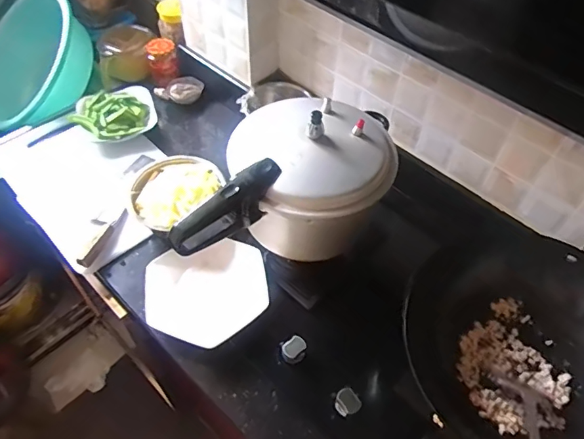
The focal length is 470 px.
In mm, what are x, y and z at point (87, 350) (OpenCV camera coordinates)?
(-699, 448, 1591)

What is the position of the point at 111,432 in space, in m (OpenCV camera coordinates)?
(-0.562, 0.662, 1.447)

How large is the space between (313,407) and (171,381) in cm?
90.2

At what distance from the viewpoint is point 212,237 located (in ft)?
2.281

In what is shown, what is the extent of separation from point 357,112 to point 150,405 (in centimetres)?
119.5

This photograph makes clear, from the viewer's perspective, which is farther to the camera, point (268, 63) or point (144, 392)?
point (144, 392)

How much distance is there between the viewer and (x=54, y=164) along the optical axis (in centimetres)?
104.7

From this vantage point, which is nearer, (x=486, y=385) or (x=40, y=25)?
(x=486, y=385)

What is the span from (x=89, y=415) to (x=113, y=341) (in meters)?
0.239

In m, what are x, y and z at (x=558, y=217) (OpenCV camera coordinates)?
(0.452, -0.003, 0.791)

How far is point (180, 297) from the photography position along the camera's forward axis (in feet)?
2.727

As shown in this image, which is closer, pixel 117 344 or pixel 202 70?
pixel 202 70

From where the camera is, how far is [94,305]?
5.091 feet

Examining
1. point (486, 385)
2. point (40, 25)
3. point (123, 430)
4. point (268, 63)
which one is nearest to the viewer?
point (486, 385)

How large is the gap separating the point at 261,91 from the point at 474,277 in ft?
2.106

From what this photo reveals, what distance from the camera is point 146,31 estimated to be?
1249 mm

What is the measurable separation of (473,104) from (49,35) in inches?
43.73

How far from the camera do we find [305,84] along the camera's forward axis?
1105 millimetres

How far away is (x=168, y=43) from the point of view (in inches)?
45.60

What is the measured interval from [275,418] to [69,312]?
105.3 centimetres

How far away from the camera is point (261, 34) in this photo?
1.015m

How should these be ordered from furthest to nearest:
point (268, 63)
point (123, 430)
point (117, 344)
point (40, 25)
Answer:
1. point (117, 344)
2. point (123, 430)
3. point (40, 25)
4. point (268, 63)

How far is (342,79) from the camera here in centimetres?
100.1
